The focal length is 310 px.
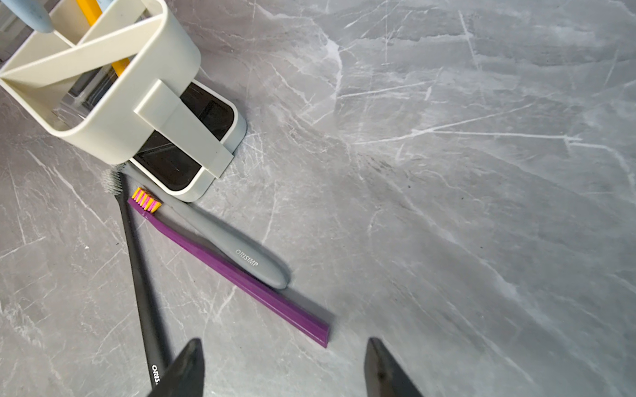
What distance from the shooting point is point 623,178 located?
0.20 meters

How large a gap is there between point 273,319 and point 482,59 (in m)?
0.23

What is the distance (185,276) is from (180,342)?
41mm

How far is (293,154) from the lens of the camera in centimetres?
23.3

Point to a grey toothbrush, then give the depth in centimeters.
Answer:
(235, 244), 21.6 centimeters

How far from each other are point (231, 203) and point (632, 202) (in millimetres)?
251

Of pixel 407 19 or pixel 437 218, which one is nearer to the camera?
pixel 437 218

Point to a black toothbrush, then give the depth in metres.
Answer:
(139, 283), 0.217 metres

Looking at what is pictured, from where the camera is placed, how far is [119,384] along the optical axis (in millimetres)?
208

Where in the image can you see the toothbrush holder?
(159, 51)

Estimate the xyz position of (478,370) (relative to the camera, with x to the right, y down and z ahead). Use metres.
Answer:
(0.089, 0.090, 0.189)

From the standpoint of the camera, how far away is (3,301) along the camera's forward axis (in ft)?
0.76

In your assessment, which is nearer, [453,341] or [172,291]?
[453,341]

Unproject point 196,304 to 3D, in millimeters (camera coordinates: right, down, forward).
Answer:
(-87, 70, 215)

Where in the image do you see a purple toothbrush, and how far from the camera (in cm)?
(235,273), 20.6 cm

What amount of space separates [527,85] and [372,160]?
4.56 inches

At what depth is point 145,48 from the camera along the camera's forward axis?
0.13 m

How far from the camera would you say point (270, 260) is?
213 mm

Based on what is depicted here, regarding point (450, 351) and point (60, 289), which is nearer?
point (450, 351)

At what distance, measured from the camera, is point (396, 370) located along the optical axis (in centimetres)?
8.4

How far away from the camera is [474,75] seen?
0.23m
